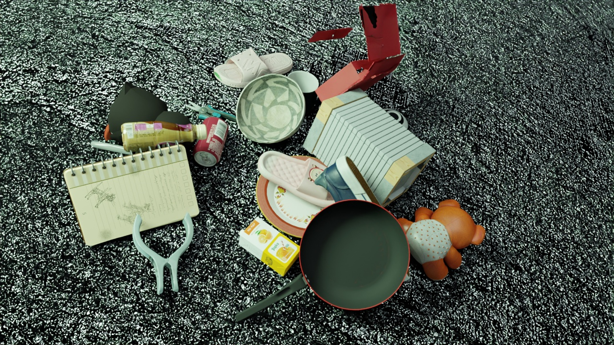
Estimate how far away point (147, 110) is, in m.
0.916
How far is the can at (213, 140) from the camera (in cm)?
103.6
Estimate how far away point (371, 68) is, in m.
1.042
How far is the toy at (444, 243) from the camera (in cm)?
99.1
